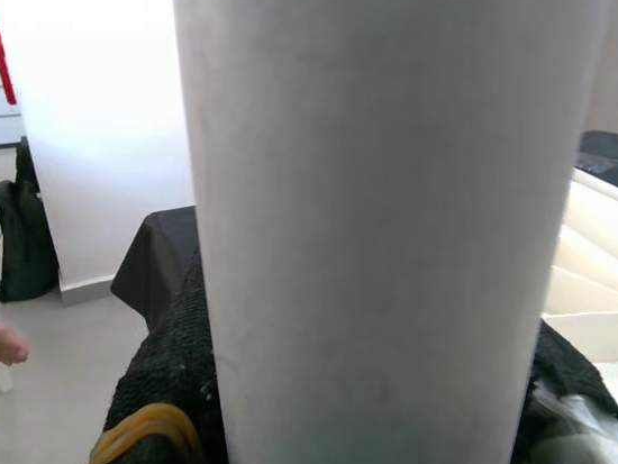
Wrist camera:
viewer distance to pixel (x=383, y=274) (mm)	53
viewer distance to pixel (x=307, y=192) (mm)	50
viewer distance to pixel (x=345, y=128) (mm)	47
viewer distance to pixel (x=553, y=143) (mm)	51
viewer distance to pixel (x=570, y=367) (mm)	68
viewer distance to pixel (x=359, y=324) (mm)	55
